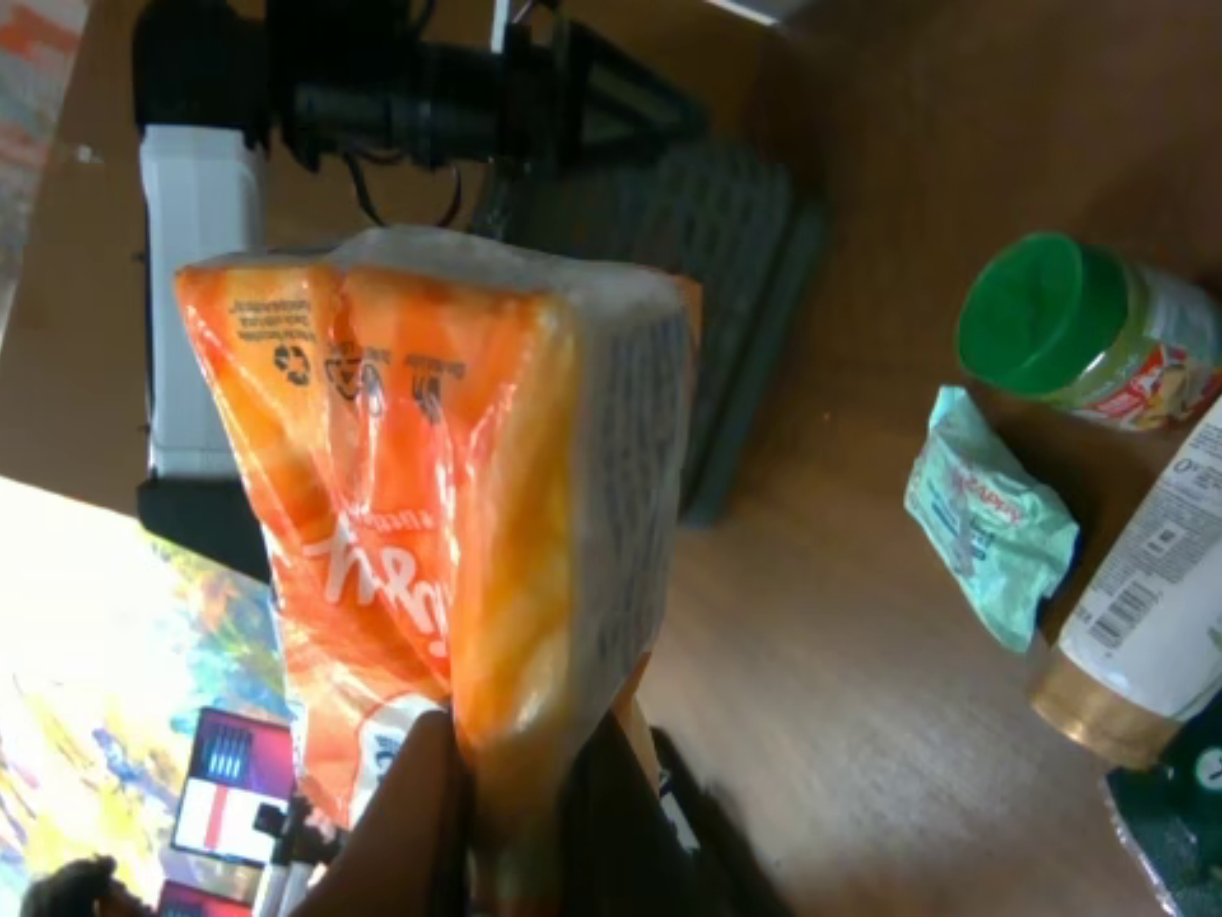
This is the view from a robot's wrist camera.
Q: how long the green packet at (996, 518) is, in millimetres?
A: Roughly 106 mm at its longest.
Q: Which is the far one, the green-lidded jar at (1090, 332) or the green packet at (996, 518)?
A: the green packet
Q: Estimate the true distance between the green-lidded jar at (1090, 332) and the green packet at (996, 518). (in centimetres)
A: Around 10.5 cm, point to point.
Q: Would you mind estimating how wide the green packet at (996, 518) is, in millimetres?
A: My estimate is 58 mm.
